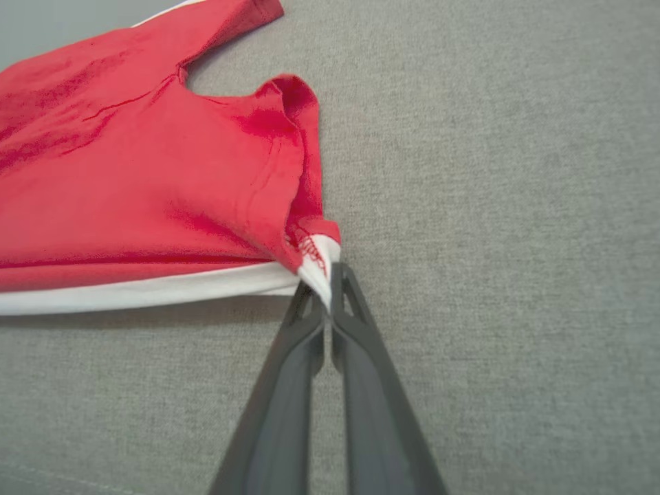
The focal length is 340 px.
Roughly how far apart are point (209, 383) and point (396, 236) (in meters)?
0.09

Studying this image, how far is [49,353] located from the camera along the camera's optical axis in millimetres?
154

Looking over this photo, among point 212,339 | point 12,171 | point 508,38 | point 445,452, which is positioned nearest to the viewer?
point 445,452

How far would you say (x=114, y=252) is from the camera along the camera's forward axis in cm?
16.4

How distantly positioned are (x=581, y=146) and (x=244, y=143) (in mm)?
152

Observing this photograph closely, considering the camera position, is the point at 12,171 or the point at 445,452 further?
the point at 12,171

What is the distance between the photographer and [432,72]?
18.0 centimetres

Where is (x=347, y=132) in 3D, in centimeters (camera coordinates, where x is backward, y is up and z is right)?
(-17.1, 5.8, 0.9)

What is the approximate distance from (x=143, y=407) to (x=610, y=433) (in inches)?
6.23

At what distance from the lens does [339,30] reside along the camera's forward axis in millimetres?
227

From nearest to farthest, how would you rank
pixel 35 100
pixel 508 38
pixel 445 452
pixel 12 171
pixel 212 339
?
pixel 445 452
pixel 212 339
pixel 508 38
pixel 12 171
pixel 35 100

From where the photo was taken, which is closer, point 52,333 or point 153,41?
point 52,333

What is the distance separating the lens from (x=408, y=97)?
17.4cm

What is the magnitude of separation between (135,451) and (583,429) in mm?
152

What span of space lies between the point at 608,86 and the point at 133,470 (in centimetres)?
25.4

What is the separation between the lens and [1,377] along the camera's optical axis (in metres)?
0.16

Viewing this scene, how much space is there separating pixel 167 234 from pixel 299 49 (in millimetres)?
152

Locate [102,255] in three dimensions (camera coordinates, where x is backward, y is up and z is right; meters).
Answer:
(-0.166, -0.004, -0.115)

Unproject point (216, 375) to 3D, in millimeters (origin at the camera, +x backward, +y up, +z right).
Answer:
(-130, -50, -44)

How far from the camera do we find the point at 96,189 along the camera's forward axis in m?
0.19

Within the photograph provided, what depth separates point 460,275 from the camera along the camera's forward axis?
0.12m

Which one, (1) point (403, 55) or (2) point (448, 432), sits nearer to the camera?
(2) point (448, 432)

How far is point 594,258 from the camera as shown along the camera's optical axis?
0.12m
